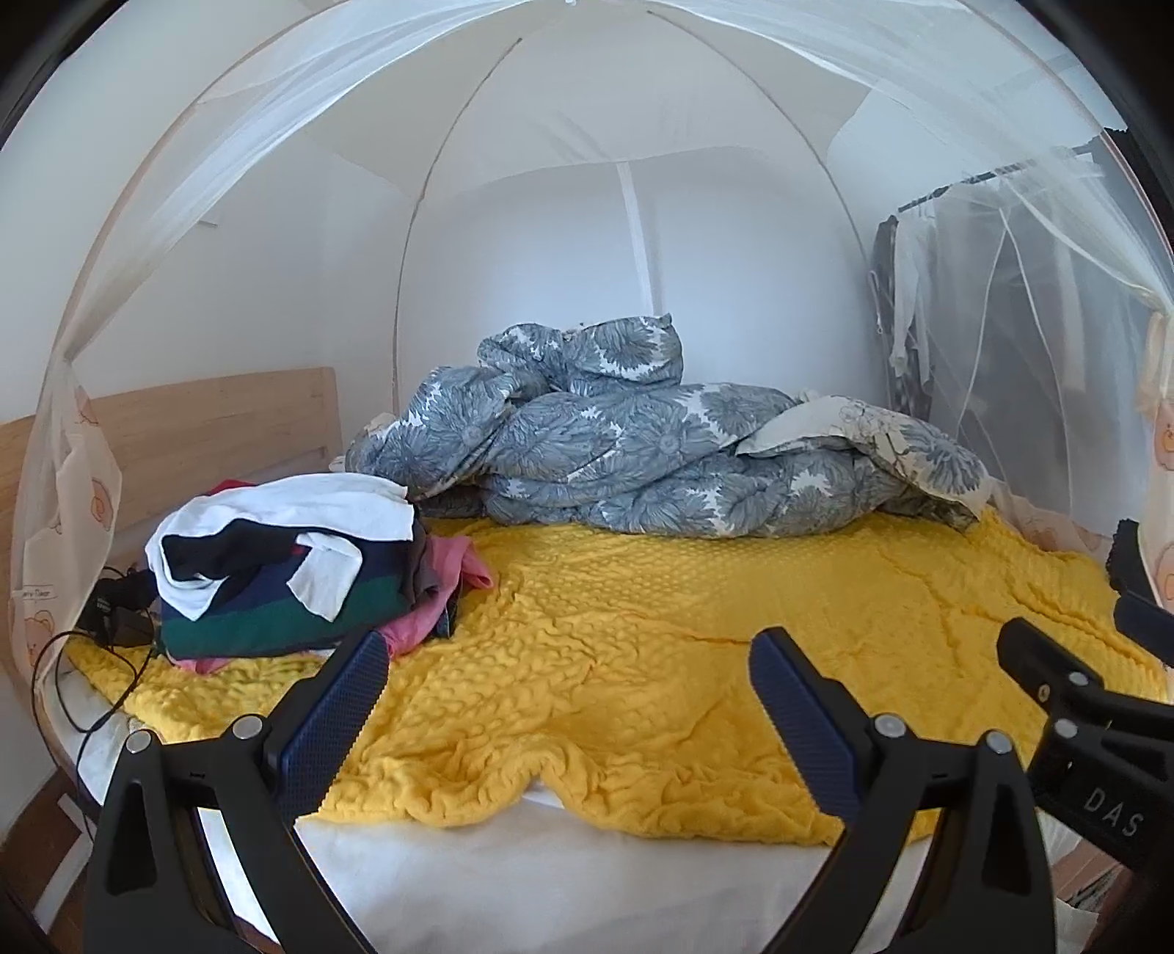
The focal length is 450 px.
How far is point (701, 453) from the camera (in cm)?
70.2
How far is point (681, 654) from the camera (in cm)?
41.5
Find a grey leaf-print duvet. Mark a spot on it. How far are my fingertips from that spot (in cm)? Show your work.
Where the fingertips would meet: pixel (570, 622), depth ≈ 13.1 cm
Grey leaf-print duvet: pixel (580, 425), depth ≈ 65.8 cm
Ahead = object depth - fingertip depth = 65.8 - 13.1 = 52.7 cm
Right of the fingertips ≈ 1.4 cm
Down from the fingertips ≈ -15.1 cm
Total distance = √(ahead² + right² + down²) = √(52.7² + 1.4² + (-15.1)²) = 54.8 cm
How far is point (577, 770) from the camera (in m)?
0.247
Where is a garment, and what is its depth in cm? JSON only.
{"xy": [332, 511], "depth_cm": 40.0}
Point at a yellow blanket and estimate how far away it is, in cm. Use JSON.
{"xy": [596, 677], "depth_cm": 38.9}
